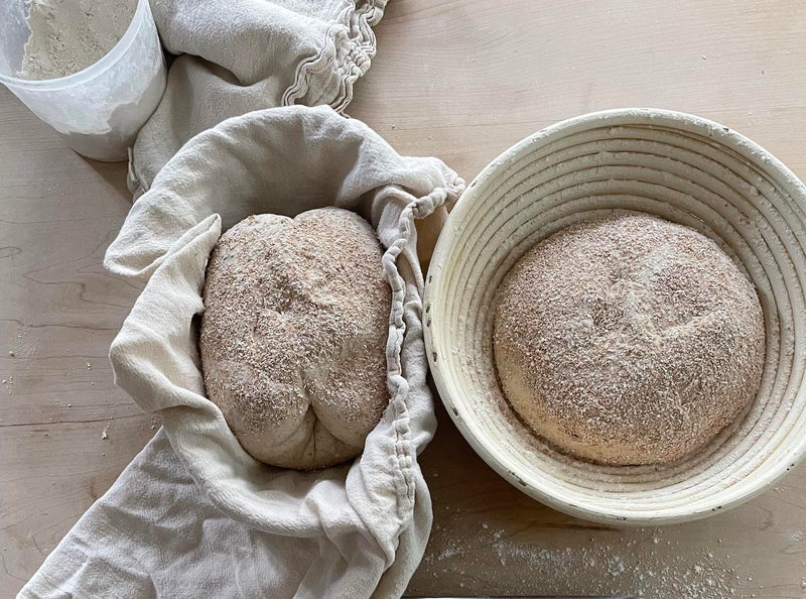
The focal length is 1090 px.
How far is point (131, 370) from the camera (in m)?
0.598
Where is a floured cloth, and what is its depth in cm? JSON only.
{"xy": [204, 465], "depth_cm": 60.7}
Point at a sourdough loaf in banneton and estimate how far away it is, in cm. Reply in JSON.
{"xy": [628, 340], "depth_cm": 63.6}
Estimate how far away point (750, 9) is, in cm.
75.3
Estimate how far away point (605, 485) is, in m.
0.645
